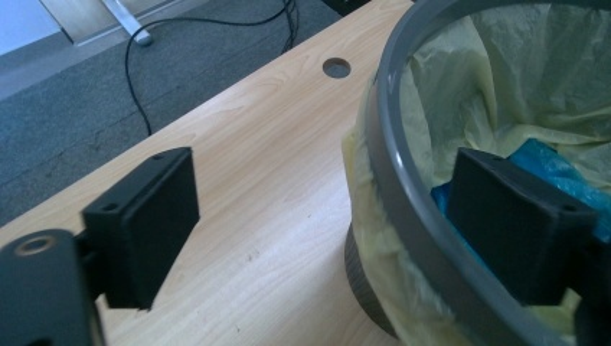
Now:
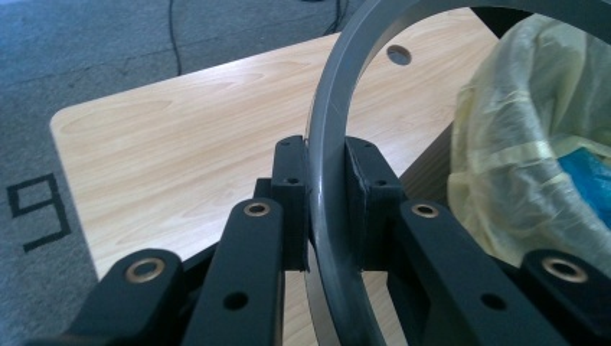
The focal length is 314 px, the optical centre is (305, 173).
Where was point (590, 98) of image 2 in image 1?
[517, 86]
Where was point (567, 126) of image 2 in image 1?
[507, 116]
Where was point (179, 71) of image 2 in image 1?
[149, 130]
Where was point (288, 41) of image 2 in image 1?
[249, 69]
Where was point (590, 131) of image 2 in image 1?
[533, 118]
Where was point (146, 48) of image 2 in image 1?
[112, 117]
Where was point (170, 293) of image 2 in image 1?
on the gripper
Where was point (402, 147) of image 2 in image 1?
hidden
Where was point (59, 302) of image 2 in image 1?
out of view
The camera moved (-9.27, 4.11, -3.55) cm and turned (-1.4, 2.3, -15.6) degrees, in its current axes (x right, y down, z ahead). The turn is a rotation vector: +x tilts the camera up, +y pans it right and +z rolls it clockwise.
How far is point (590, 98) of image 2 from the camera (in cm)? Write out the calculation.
In image 1: (517, 86)
Lens distortion: small
Corrected for the turn = (517, 86) rotated by (1.4, -2.3, 15.6) degrees = (516, 138)
Disparity in x = 516 − 590 = -74 px
Pixels from centre = 516 − 305 = 211 px
Depth = (focal length × move right − pixels from centre × move ahead) / disparity = (314 × (-9.27) − 211 × (-3.55)) / (-74) = (-2910.78 − (-749.05)) / (-74) = -2161.73 / (-74) = 29.2 cm
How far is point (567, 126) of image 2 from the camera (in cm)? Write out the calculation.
In image 1: (507, 116)
Lens distortion: small
Corrected for the turn = (507, 116) rotated by (1.4, -2.3, 15.6) degrees = (499, 163)
Disparity in x = 499 − 567 = -68 px
Pixels from centre = 499 − 305 = 194 px
Depth = (focal length × move right − pixels from centre × move ahead) / disparity = (314 × (-9.27) − 194 × (-3.55)) / (-68) = (-2910.78 − (-688.7)) / (-68) = -2222.08 / (-68) = 32.7 cm
